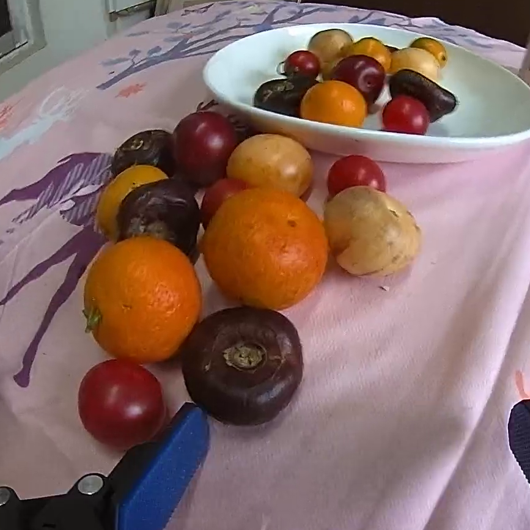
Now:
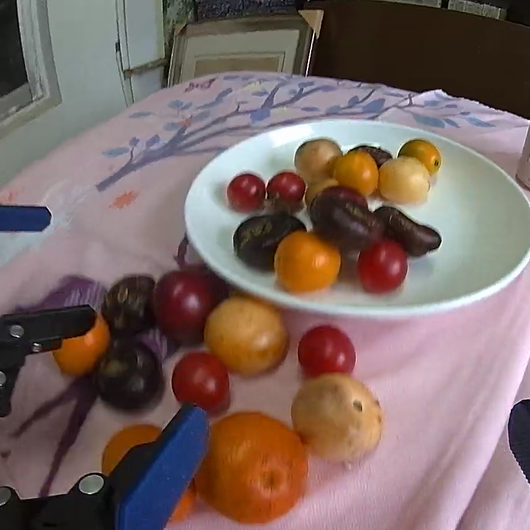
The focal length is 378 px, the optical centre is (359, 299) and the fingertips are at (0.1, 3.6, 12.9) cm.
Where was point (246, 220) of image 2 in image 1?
[267, 82]
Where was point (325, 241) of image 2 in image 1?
[351, 89]
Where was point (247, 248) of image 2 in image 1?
[270, 101]
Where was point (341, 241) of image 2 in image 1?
[366, 92]
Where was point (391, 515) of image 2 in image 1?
[438, 331]
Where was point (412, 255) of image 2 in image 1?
[432, 114]
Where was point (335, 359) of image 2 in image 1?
[367, 181]
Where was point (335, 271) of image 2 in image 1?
[362, 115]
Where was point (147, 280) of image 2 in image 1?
[162, 133]
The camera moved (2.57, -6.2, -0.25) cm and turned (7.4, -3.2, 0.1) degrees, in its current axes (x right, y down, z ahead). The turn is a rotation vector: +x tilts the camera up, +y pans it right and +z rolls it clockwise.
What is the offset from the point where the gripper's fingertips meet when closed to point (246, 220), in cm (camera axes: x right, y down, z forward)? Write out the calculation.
Same point in image 1: (267, 82)
Lens distortion: too large to triangulate
Estimated depth ≈ 23.7 cm
Right of the camera ≈ -7.4 cm
Down from the camera ≈ -5.2 cm
From the fingertips = (right, down, depth) − fingertips = (-7.4, -5.2, 23.7) − (0.1, 3.6, 12.9) = (-7.5, -8.8, 10.8) cm
Between the fingers? no
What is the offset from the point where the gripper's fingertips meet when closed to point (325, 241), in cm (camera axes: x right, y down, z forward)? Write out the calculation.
Same point in image 1: (351, 89)
Lens distortion: too large to triangulate
Estimated depth ≈ 20.5 cm
Right of the camera = (x − centre x) × depth / focal length = (325 − 359) × 20.5 / 378 = -1.8 cm
Down from the camera = (y − centre y) × depth / focal length = (241 − 299) × 20.5 / 378 = -3.1 cm
From the fingertips = (right, down, depth) − fingertips = (-1.8, -3.1, 20.5) − (0.1, 3.6, 12.9) = (-1.9, -6.7, 7.6) cm
Between the fingers? no
